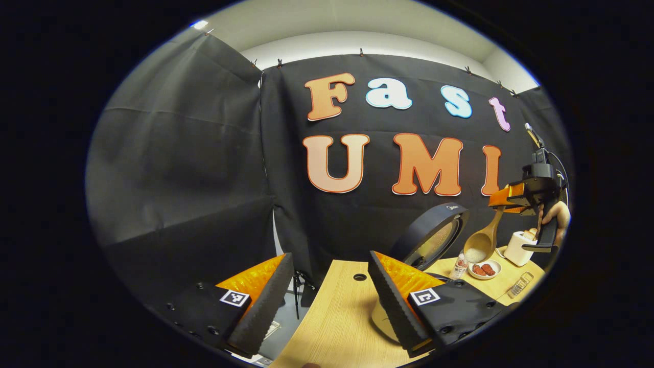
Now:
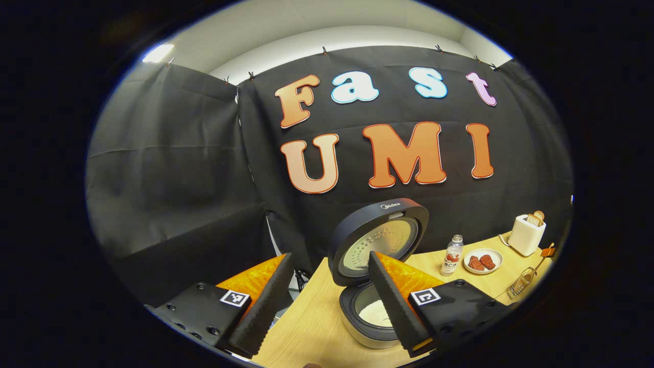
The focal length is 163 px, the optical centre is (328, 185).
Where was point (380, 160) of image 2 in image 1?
[406, 168]
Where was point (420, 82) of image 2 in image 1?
[449, 100]
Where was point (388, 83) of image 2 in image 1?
[421, 95]
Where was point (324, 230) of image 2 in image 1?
[334, 232]
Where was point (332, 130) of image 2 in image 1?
[363, 131]
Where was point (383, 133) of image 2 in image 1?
[412, 142]
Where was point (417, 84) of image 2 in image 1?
[447, 101]
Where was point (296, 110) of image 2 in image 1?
[326, 104]
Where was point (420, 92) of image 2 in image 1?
[449, 109]
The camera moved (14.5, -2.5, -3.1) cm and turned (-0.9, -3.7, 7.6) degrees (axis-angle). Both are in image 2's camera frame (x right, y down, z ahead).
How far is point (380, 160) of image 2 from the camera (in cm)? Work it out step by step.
Match in image 1: (406, 168)
Lens distortion: too large to triangulate
Estimated depth ≈ 65.6 cm
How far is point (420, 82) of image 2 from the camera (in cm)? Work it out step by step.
Match in image 1: (449, 100)
Lens distortion: too large to triangulate
Estimated depth ≈ 53.3 cm
